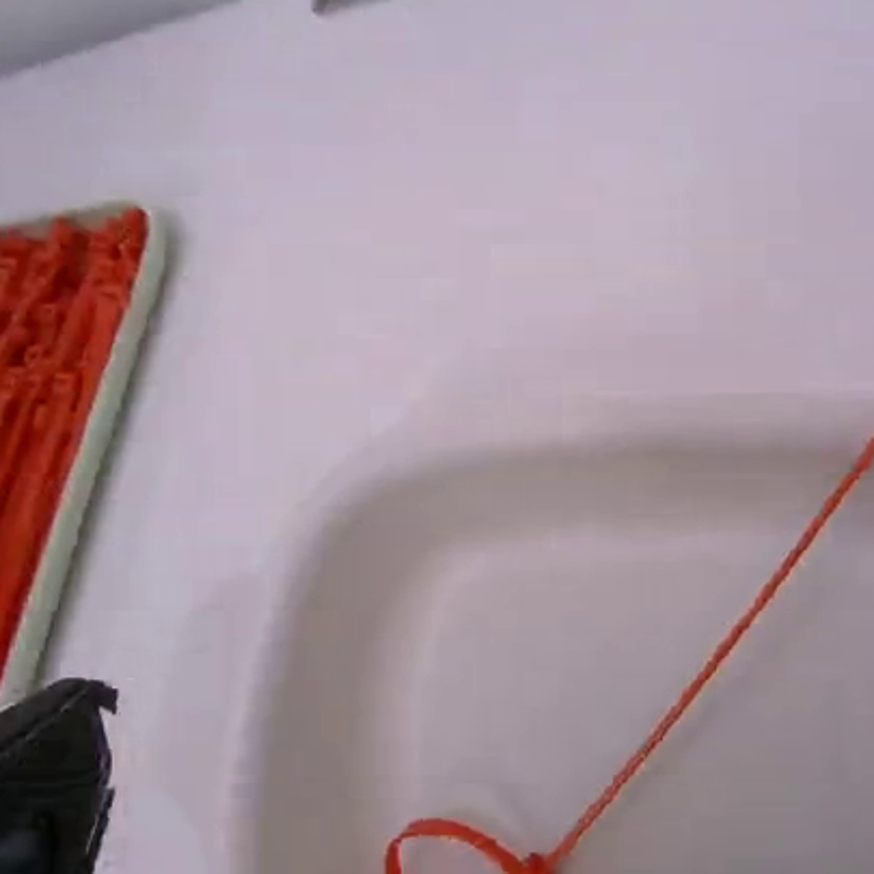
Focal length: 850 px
Moving straight along its axis, the tool tip reaches the level of the white bowl at <320, 601> after 111mm.
Compared with the fingertips, the white bowl at <320, 601> sits off to the side by 52mm to the left.
